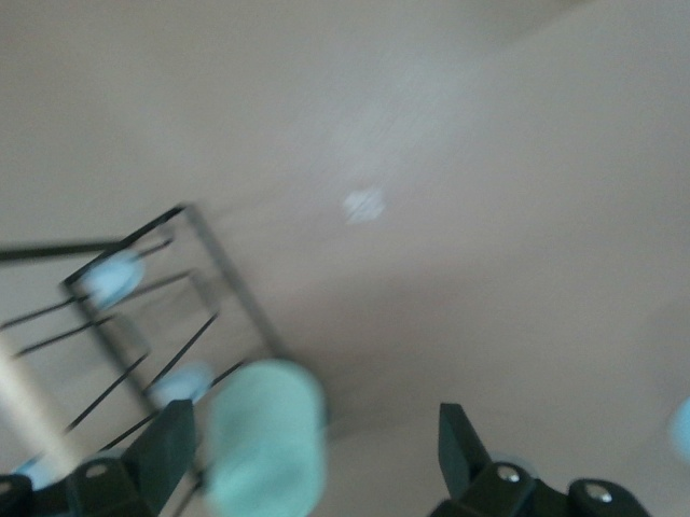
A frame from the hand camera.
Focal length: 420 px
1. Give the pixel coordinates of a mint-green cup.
(263, 446)
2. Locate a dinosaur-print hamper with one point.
I'd need a view that shows the dinosaur-print hamper, and this one doesn't.
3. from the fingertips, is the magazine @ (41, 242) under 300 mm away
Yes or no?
I don't see any magazine in this image.
